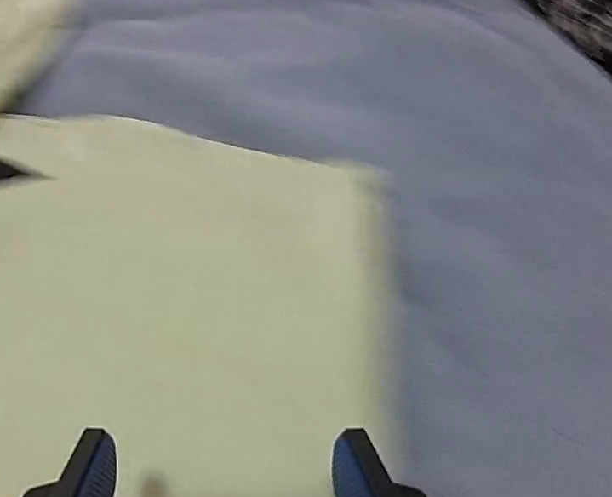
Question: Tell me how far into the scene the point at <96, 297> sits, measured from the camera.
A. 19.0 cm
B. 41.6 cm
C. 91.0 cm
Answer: A. 19.0 cm

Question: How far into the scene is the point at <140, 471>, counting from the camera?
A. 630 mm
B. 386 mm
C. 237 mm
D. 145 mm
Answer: D. 145 mm

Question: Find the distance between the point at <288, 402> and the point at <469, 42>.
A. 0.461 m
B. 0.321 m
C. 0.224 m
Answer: B. 0.321 m

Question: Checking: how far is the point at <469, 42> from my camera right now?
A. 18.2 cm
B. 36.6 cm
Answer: B. 36.6 cm

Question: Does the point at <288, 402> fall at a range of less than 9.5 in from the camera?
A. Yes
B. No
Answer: A. Yes

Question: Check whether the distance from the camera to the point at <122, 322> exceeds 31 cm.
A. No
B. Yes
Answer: A. No

